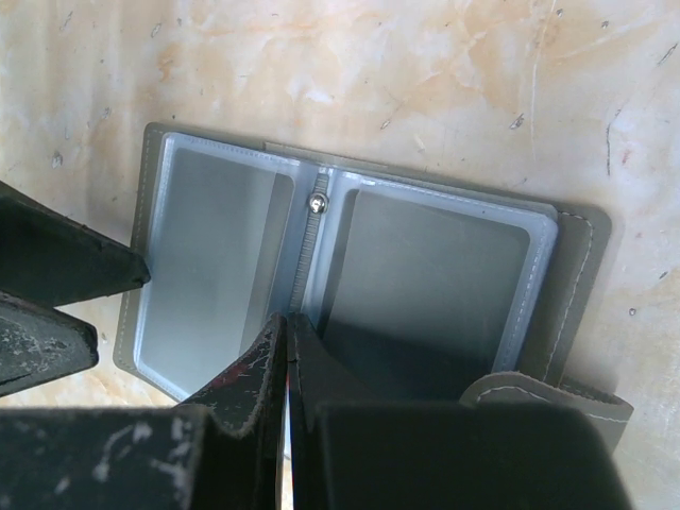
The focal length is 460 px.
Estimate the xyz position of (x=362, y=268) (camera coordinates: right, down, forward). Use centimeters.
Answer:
(0.6, 0.4, 13.7)

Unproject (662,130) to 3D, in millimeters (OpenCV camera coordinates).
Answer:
(73, -28, 110)

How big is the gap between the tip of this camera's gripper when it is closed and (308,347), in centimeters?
4.0

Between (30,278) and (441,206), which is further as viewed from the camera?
(30,278)

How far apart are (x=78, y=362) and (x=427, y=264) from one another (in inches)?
3.88

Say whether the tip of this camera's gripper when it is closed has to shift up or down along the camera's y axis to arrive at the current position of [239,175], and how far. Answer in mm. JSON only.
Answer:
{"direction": "up", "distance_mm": 49}

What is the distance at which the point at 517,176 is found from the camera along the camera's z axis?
0.405 ft

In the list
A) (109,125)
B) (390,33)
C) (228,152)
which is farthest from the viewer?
(109,125)

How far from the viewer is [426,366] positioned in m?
0.129

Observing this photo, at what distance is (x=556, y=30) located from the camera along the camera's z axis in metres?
0.118

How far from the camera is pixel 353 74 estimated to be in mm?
142

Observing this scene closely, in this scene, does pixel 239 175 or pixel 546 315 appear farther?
pixel 239 175

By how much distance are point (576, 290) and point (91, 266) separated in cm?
15.8

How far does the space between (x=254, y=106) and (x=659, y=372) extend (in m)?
0.139

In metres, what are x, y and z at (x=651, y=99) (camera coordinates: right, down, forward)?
(0.071, -0.036, 0.110)

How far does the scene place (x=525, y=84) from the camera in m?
0.121

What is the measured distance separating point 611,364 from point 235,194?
0.393ft

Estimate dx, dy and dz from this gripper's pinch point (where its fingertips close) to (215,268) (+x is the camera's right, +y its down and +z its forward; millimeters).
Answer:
(-29, -17, 15)

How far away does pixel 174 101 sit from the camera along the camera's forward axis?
17.6 cm

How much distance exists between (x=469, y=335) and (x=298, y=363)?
0.159ft

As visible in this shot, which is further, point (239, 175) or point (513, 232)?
point (239, 175)

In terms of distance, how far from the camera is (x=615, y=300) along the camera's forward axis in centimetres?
11.5

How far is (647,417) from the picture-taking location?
114mm

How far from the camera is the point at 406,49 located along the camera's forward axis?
5.30 inches

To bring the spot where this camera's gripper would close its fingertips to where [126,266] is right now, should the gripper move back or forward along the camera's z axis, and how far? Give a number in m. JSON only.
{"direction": "forward", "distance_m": 0.019}

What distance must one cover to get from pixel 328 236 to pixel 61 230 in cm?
9.9

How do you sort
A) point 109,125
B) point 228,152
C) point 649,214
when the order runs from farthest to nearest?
1. point 109,125
2. point 228,152
3. point 649,214
